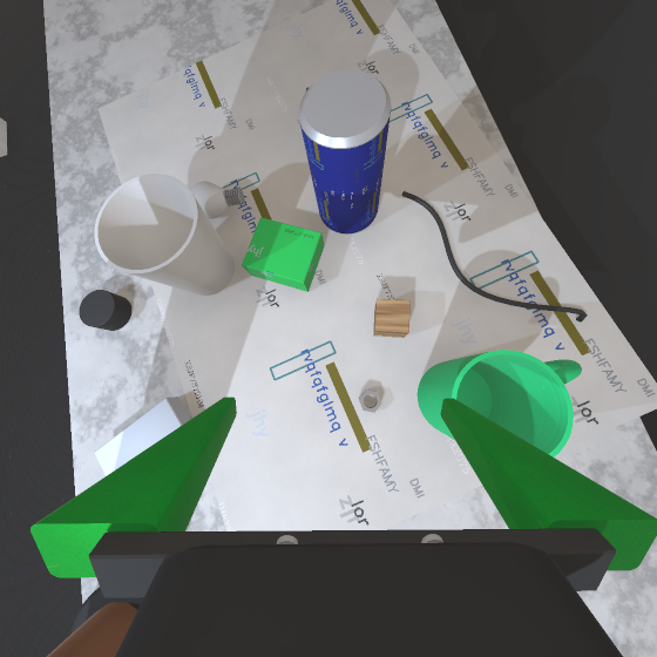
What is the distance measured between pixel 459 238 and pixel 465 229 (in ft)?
0.041

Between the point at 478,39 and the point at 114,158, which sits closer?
the point at 114,158

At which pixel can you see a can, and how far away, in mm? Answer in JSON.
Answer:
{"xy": [346, 146], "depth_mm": 189}

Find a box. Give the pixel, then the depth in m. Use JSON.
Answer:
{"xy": [284, 254], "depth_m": 0.277}

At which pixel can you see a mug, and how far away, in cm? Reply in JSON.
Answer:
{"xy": [506, 394], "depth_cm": 23.1}

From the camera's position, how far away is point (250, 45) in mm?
372

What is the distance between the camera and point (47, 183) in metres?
1.171

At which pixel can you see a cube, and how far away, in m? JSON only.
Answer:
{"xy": [391, 318], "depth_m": 0.252}

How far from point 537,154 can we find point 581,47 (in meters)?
0.154

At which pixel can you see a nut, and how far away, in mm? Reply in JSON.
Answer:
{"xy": [377, 404], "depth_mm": 259}

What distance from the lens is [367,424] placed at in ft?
0.872

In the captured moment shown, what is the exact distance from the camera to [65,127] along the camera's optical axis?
377mm

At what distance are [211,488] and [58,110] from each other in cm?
54.4

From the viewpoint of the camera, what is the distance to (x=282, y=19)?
1.231 feet

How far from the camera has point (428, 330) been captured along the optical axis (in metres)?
0.277

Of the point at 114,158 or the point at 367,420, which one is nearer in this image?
the point at 367,420

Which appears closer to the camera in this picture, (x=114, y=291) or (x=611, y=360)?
(x=611, y=360)

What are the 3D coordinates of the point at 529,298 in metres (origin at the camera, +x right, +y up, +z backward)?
(0.200, 0.030, -0.273)

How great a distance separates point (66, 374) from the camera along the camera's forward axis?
0.995 metres

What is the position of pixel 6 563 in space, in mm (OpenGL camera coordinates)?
(-1045, -763, -890)

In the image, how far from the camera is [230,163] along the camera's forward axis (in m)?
0.338

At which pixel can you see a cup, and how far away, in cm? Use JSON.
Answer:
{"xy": [158, 231], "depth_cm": 27.2}

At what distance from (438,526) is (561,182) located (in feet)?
2.056
